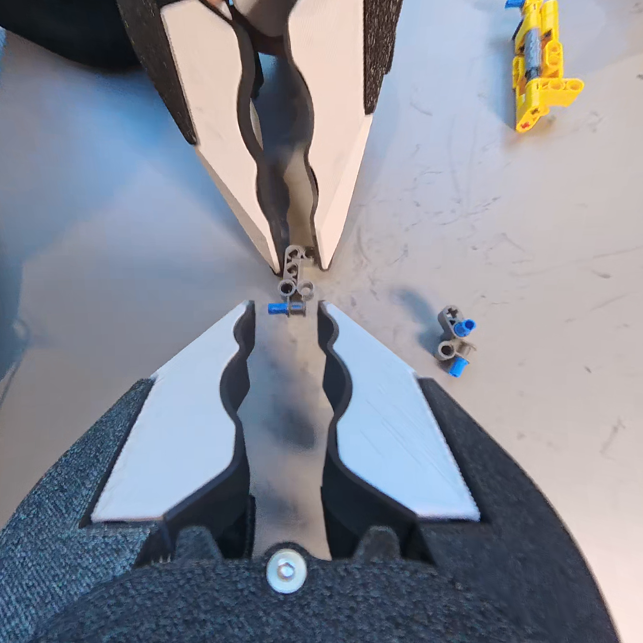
By my estimate, the surface at (x=445, y=14) is 221 mm from the camera.
Between the surface at (x=464, y=515) and the surface at (x=615, y=367), the greater distance from the camera belongs to the surface at (x=615, y=367).
The depth of the surface at (x=33, y=352) is 169 mm.
The distance from the camera to the surface at (x=19, y=308) is 176 mm.
The surface at (x=508, y=211) is at a depth of 188 mm.
A straight line from the surface at (x=19, y=308) to the surface at (x=464, y=515) would be 221 mm long.
